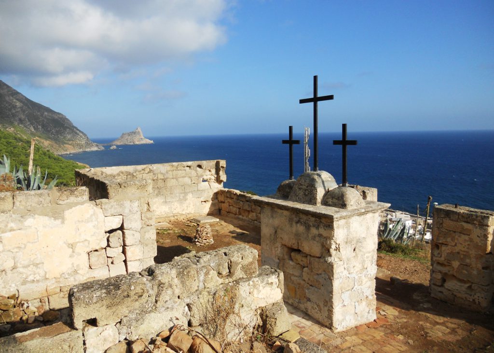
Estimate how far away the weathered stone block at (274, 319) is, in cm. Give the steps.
Edge pixels: (269, 304), (280, 335)
Actual size ≈ 31.2 cm
Apparent size = √((280 − 269)² + (335 − 304)²) = 33 px
Focal length ≈ 350 px
Depth = focal length × actual size / apparent size = 350 × 31.2 / 33 = 330.9 cm
